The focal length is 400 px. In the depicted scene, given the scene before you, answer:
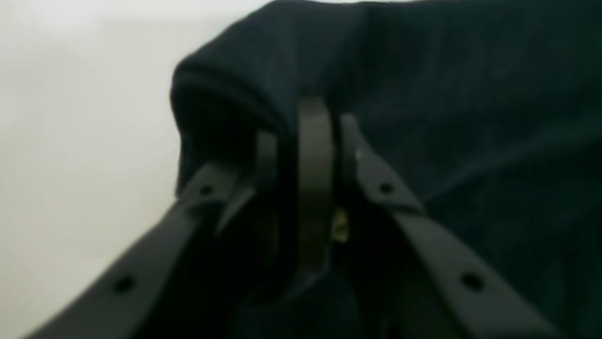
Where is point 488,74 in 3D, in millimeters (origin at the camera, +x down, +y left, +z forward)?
(-37, -74, 156)

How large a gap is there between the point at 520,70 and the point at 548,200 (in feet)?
0.172

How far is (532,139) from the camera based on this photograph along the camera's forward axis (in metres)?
0.157

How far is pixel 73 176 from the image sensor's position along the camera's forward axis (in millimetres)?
169

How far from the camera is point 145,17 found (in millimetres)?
166

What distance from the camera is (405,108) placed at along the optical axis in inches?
5.94

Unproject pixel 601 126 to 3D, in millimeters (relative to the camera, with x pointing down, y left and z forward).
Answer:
(-17, -120, 159)

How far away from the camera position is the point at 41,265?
17.1cm

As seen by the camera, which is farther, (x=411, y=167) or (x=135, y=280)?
(x=411, y=167)

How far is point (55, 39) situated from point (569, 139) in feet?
0.699

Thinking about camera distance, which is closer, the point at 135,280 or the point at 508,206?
the point at 135,280

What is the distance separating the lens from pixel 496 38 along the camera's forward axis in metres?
0.156

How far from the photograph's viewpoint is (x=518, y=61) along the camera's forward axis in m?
0.157

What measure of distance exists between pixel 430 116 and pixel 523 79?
0.042m

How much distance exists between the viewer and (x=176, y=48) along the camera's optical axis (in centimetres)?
16.8

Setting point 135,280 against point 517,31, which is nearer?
point 135,280

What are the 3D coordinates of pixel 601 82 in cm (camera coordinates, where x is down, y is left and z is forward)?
(-3.5, -12.1, 15.9)

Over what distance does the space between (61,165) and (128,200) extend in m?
0.031

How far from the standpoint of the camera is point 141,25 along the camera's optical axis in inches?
6.54

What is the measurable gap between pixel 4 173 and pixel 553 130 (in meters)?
0.224

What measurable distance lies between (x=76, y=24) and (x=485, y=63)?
16.7 cm
